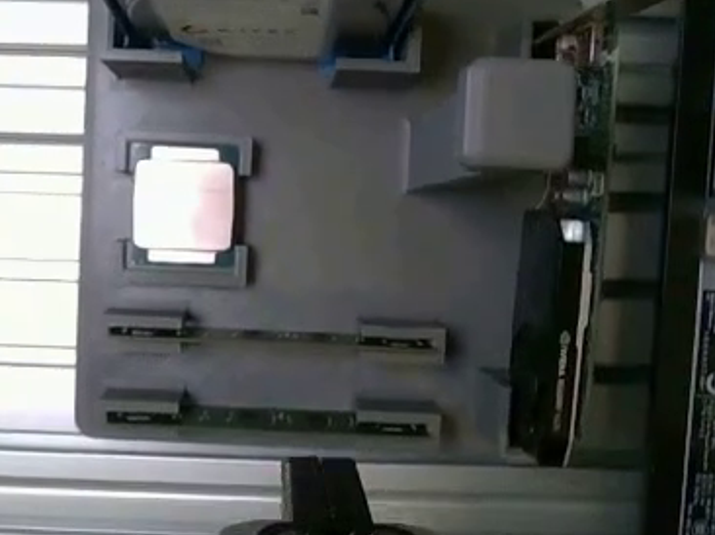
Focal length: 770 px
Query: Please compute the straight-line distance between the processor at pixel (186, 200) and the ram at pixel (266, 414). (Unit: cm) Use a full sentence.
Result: The straight-line distance between the processor at pixel (186, 200) and the ram at pixel (266, 414) is 10.2 cm.
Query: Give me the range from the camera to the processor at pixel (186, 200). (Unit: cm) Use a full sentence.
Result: Along the camera's viewing axis, the processor at pixel (186, 200) is 31.9 cm out.
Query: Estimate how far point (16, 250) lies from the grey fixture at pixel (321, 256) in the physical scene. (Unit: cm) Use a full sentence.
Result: The 3D distance between the grey fixture at pixel (321, 256) and point (16, 250) comes to 13.9 cm.
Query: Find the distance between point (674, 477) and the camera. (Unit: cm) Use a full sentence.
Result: The distance from the camera to point (674, 477) is 35.5 cm.
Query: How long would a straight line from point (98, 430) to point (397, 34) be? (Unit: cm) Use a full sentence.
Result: The distance of point (98, 430) from point (397, 34) is about 21.3 cm.
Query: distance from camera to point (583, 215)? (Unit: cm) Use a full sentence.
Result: Seen from the camera, point (583, 215) lies at a depth of 28.3 cm.
